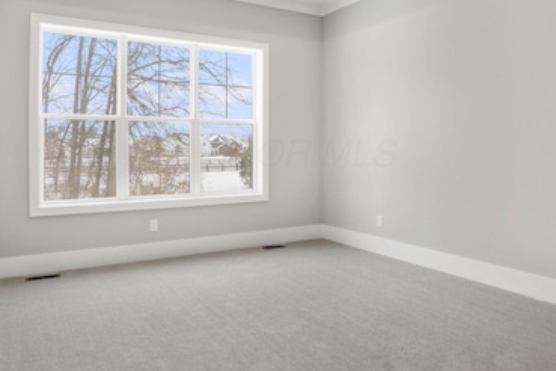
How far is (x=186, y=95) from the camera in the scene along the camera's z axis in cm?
516

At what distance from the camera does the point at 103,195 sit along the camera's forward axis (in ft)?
15.8

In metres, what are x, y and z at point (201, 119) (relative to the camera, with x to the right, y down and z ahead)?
(-0.83, -0.73, 5.21)

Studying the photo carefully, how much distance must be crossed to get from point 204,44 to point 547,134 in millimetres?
3504

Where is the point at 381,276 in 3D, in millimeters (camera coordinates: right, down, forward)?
(919, 791, 4202)

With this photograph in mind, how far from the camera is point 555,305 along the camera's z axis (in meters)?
3.38

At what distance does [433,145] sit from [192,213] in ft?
8.43

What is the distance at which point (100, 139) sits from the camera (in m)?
4.76

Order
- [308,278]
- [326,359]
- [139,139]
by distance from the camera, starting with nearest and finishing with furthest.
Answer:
[326,359] → [308,278] → [139,139]

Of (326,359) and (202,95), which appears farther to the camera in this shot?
(202,95)

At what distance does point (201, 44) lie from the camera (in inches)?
203

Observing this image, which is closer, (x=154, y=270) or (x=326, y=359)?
(x=326, y=359)

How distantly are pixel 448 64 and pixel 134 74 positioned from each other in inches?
122

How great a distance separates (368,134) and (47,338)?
3.54 meters

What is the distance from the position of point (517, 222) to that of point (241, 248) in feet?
9.45

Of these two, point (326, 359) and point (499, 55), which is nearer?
point (326, 359)

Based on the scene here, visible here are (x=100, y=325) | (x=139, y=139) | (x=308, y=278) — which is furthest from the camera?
(x=139, y=139)

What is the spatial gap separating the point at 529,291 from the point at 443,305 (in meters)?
0.74

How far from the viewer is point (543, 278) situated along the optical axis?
3.51 metres

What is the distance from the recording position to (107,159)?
4.81 metres

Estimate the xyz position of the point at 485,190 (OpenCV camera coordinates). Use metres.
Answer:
(1.75, 0.04, 3.92)

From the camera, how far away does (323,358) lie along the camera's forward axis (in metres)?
2.63

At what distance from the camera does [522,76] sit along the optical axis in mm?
3581
